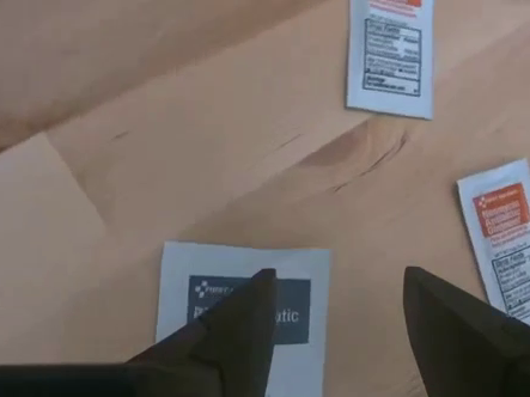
Input: How far is the red-printed packet from the end of the gripper fingers?
(A) 4.6cm
(B) 7.1cm
Output: (B)
